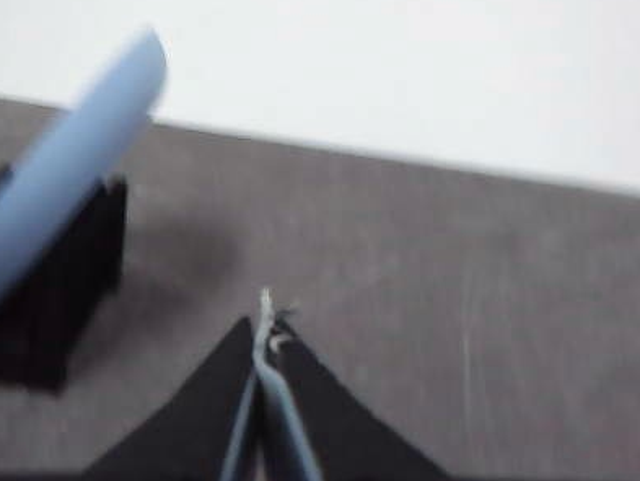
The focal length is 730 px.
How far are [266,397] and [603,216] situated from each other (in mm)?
694

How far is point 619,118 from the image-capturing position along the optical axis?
77.8cm

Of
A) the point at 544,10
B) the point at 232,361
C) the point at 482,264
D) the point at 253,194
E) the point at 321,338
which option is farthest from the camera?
the point at 544,10

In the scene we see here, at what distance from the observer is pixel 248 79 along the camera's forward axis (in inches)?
29.82

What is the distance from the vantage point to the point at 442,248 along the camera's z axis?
0.61 metres

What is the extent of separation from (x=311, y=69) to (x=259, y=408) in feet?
2.20

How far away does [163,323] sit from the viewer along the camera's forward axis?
0.45 metres

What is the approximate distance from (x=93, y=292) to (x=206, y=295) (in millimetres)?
81

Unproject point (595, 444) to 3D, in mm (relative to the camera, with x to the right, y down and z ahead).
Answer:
(150, 111, 426)

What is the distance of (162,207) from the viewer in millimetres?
591

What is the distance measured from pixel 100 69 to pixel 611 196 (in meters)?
0.56

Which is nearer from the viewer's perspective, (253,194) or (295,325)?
(295,325)

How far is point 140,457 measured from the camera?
0.08 m

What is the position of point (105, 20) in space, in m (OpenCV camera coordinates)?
(-0.220, -0.226, 0.728)

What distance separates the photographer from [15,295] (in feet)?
1.20

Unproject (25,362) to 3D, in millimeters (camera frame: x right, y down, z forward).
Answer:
(-151, 63, 371)

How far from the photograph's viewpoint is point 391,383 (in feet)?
1.44

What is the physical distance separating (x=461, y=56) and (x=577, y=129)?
0.15 m

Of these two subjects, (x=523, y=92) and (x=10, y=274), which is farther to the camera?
(x=523, y=92)

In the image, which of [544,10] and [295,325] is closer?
[295,325]

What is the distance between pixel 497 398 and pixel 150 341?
0.21m

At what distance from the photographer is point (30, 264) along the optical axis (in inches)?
13.22

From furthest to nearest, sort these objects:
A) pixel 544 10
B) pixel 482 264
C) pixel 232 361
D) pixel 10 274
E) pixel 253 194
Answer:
pixel 544 10 → pixel 253 194 → pixel 482 264 → pixel 10 274 → pixel 232 361
